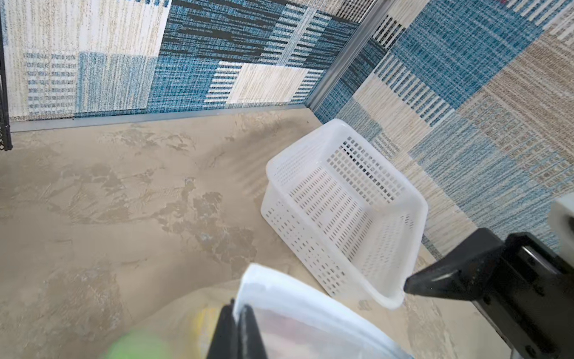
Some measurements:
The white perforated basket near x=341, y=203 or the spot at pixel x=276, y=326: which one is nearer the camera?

the spot at pixel x=276, y=326

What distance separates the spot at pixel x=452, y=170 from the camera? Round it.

77 cm

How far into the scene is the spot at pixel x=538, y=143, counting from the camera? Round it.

66 cm

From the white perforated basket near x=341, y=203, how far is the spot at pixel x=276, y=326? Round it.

58 cm

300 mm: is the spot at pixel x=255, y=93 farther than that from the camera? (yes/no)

yes

